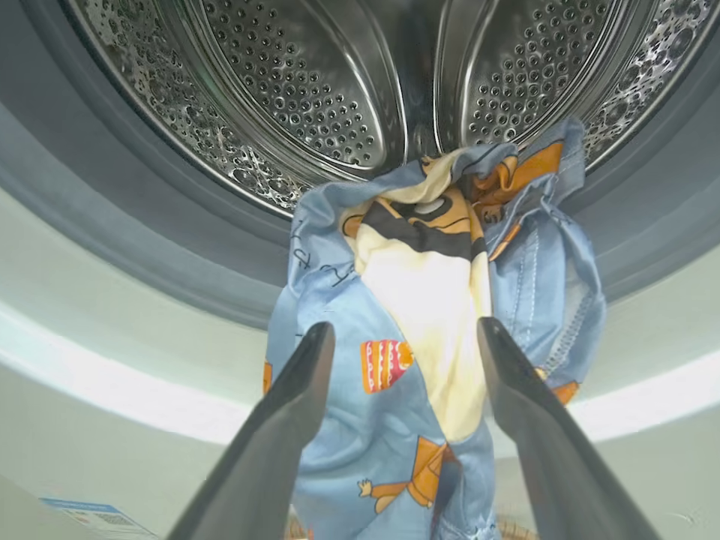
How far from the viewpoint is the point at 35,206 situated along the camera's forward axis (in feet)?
0.557

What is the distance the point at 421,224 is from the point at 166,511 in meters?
0.308

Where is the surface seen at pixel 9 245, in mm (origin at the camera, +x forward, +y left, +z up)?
(180, 160, 11)

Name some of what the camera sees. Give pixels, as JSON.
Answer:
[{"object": "steel drum", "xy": [278, 91]}]

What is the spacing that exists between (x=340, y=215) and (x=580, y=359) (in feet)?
0.415

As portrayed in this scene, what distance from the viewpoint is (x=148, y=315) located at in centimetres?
20.2

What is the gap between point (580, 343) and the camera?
0.455 ft

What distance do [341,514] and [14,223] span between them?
0.196 m

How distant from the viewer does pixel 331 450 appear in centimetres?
15.2

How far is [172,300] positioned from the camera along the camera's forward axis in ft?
0.642

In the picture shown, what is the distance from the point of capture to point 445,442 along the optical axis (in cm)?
15.0

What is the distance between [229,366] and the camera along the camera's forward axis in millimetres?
214

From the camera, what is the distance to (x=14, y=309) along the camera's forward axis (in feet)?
0.610

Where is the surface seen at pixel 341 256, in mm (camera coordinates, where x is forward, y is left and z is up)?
(175, 8, 6)

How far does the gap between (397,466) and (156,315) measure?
14.4 centimetres
